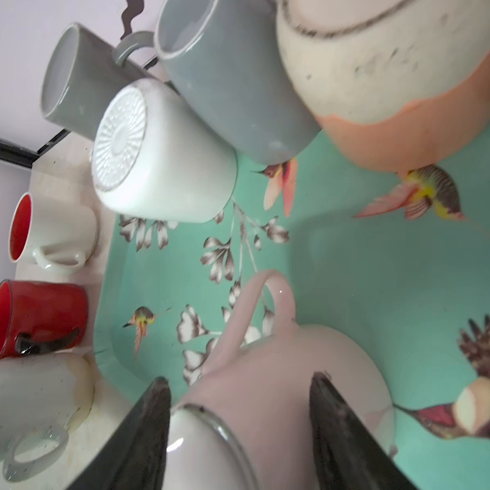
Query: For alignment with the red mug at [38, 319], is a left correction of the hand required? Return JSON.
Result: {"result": true}
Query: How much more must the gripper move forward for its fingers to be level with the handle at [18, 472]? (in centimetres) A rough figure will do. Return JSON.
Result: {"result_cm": 7}
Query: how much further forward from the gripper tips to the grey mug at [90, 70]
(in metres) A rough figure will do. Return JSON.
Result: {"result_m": 0.18}
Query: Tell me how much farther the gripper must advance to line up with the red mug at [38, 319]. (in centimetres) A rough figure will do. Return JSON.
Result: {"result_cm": 18}
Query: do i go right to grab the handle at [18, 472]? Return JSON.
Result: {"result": false}
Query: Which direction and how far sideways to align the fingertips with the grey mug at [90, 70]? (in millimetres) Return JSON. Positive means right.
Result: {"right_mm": -117}
